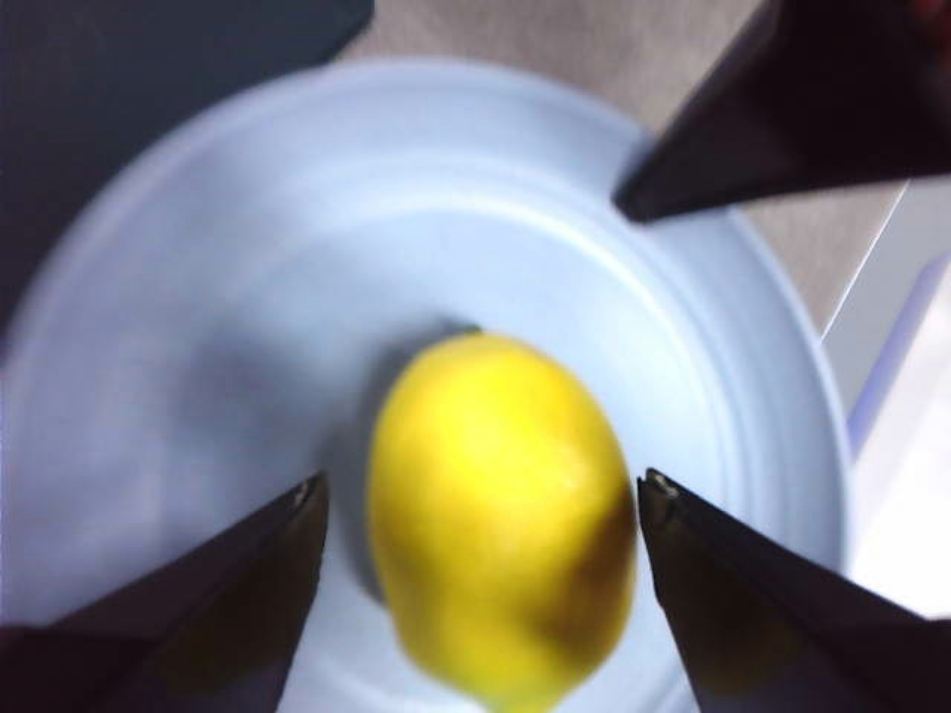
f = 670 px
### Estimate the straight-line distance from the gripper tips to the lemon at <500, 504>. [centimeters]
1.0

